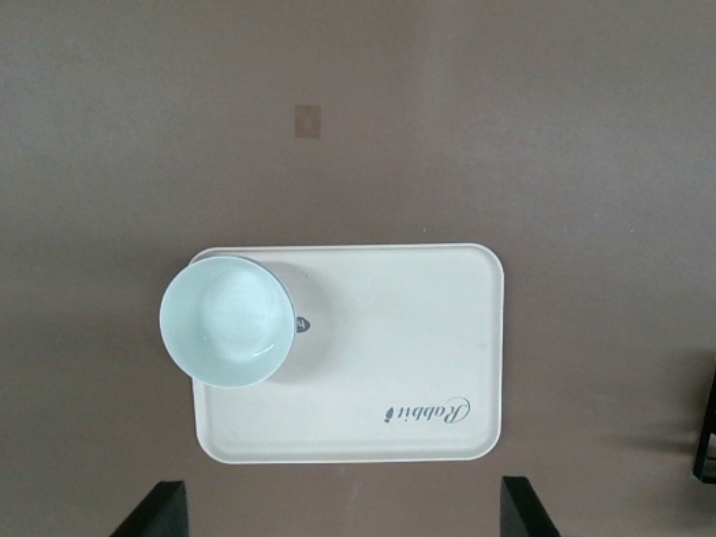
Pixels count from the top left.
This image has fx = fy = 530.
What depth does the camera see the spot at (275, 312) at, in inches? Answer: 19.8
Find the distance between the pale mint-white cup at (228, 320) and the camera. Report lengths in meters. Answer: 0.509
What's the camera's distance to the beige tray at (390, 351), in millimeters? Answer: 521
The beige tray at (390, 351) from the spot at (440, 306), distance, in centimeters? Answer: 6.7
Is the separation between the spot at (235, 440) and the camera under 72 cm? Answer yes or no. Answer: Yes
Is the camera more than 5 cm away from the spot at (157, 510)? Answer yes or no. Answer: Yes
